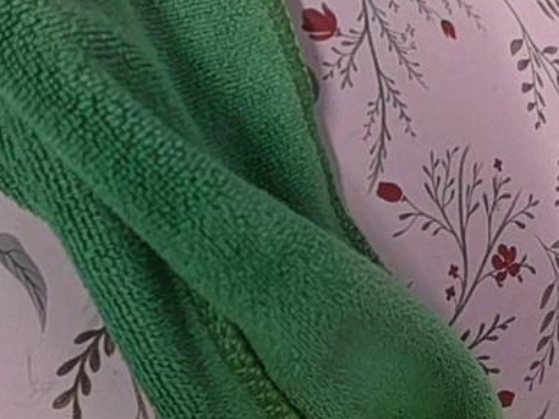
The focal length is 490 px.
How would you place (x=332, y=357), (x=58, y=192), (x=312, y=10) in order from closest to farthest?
(x=58, y=192), (x=332, y=357), (x=312, y=10)

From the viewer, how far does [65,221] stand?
77mm

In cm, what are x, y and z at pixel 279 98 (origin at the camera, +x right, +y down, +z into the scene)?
(0.0, -2.5, 11.2)

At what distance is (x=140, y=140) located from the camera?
0.07 m

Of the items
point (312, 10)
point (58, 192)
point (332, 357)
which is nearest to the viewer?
point (58, 192)

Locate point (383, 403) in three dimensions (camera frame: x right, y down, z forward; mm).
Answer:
(26, 49, 116)

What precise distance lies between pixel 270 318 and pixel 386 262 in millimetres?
59

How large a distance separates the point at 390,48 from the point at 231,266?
0.09m

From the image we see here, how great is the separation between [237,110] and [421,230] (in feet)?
0.22

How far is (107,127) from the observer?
6.6 centimetres

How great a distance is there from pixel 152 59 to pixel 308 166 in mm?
46

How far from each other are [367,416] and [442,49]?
11.3 cm

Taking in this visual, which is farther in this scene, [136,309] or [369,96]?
[369,96]

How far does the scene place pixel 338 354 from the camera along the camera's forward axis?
0.330 feet

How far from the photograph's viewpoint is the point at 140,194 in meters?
0.07

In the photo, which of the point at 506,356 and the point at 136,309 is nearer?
the point at 136,309

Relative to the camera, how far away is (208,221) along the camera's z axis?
0.07m

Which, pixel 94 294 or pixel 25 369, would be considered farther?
pixel 25 369

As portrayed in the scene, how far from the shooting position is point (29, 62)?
0.199ft

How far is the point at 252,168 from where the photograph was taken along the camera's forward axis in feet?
0.36

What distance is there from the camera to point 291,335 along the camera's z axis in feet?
0.30

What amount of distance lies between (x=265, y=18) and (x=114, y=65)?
48mm

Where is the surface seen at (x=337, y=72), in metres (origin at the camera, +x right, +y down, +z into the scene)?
(0.016, -0.039, 0.135)
